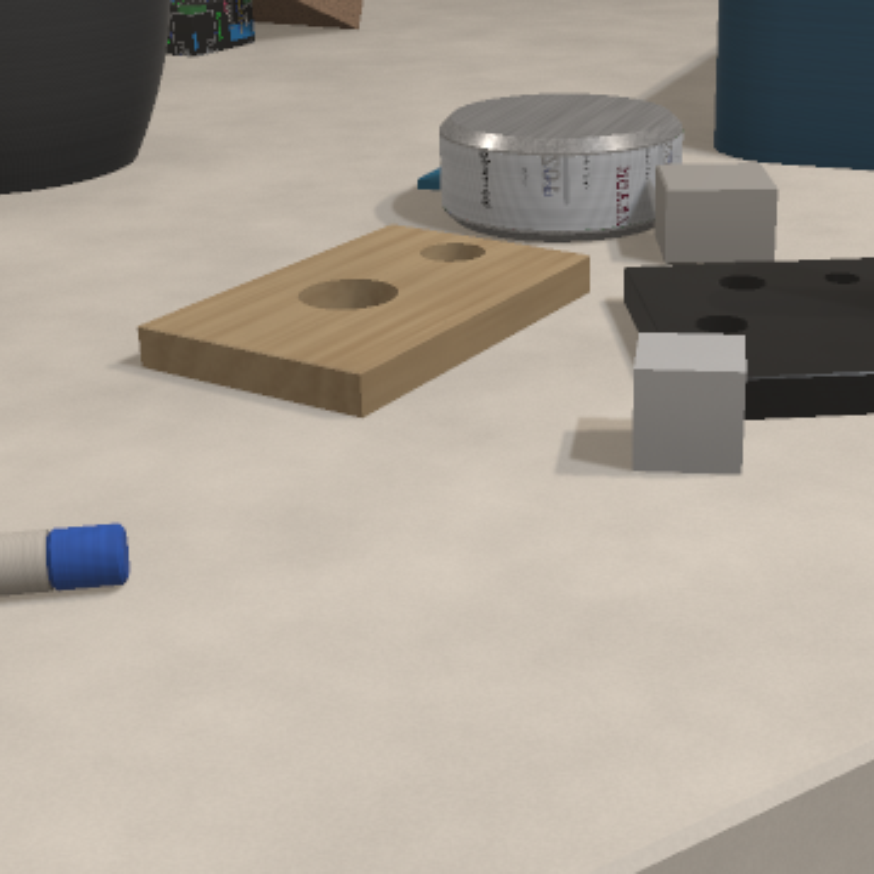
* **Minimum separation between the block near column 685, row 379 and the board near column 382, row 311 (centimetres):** 6.2
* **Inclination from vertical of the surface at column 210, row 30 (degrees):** 0
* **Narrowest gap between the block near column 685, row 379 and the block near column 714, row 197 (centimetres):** 13.5
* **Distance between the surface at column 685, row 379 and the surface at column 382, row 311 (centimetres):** 11.0
